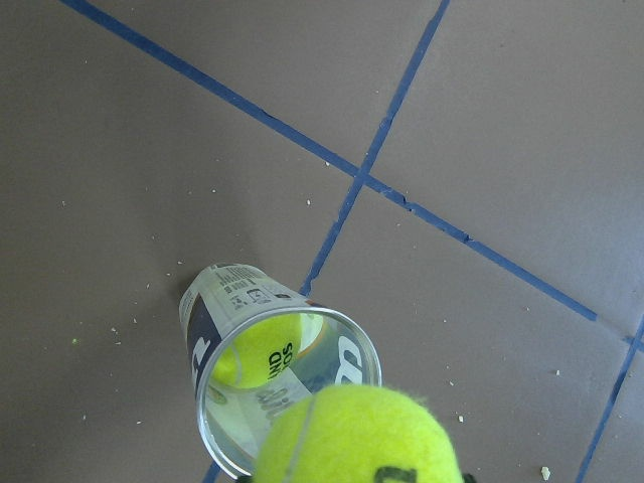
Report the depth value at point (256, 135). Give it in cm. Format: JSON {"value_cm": 36.1}
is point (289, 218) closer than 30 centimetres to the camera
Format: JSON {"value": false}
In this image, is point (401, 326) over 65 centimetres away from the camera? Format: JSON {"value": false}
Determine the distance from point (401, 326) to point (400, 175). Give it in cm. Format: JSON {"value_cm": 13.0}
